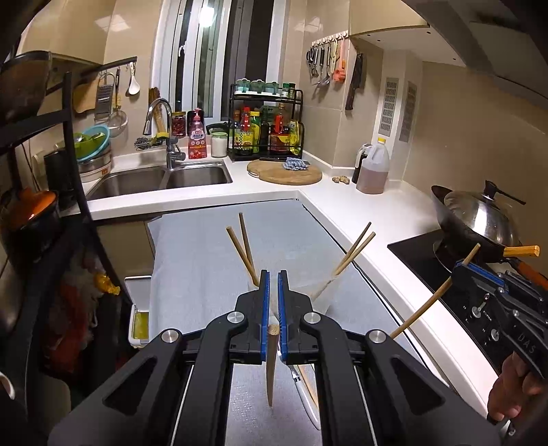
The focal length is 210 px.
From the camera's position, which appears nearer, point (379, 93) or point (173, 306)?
point (173, 306)

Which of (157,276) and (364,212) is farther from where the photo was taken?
(364,212)

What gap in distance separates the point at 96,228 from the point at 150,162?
57.8 cm

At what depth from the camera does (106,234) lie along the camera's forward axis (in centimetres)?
60.9

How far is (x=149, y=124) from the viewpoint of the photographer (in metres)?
0.684

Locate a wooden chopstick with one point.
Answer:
(271, 364)

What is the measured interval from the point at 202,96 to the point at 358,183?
1.006 metres

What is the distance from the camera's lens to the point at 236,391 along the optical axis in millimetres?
248

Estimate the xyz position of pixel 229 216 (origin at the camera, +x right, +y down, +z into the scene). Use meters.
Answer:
(-0.146, -0.021, 0.678)

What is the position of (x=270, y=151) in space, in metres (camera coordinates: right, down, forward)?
(-0.024, -0.395, 1.123)

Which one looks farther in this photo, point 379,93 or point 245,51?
point 245,51

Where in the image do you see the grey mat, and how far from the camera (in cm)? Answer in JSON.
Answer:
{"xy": [205, 261], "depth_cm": 49.8}

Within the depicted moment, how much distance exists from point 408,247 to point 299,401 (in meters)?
0.491

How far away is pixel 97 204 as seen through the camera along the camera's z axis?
58.2 cm

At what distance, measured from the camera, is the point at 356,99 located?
2.522ft

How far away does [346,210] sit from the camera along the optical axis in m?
0.687

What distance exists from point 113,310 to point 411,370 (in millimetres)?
955

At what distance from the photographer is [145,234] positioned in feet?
2.201

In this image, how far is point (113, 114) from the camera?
796mm
